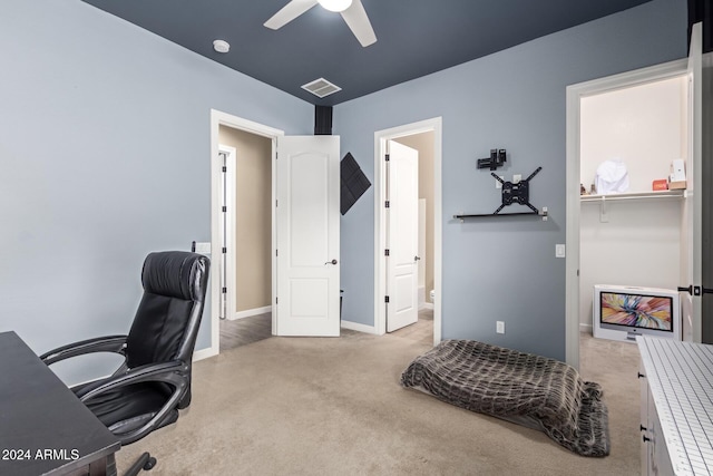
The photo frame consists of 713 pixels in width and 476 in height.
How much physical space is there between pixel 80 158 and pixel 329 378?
8.32ft

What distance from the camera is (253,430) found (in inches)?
80.1

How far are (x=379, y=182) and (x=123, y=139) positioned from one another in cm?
250

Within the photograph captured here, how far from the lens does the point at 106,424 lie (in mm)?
1274

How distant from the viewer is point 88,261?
8.27 ft

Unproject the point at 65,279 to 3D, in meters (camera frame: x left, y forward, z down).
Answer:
(2.10, 2.42, 0.30)

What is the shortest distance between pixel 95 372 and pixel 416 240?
140 inches

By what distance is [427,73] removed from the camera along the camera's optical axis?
3541mm

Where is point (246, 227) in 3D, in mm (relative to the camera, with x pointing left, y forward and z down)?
(1624, 4965, -148)

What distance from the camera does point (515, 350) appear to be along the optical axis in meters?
2.96

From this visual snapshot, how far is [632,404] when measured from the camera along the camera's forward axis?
2.33m

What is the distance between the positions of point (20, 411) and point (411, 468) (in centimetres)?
160

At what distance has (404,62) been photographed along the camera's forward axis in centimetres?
333

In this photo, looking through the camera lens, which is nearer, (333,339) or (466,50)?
(466,50)

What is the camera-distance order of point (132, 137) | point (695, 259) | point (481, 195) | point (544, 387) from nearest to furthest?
point (695, 259) < point (544, 387) < point (132, 137) < point (481, 195)

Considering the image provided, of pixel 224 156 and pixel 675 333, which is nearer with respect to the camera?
pixel 675 333

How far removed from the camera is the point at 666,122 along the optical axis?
3688 mm

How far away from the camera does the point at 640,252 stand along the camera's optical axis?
3.82 meters

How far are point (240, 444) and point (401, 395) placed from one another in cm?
116

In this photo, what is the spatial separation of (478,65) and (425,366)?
111 inches

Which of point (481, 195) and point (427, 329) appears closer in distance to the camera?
point (481, 195)

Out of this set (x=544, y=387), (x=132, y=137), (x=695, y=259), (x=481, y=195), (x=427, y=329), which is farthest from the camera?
(x=427, y=329)

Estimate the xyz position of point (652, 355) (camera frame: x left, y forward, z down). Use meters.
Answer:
(-0.94, 1.06, 0.37)
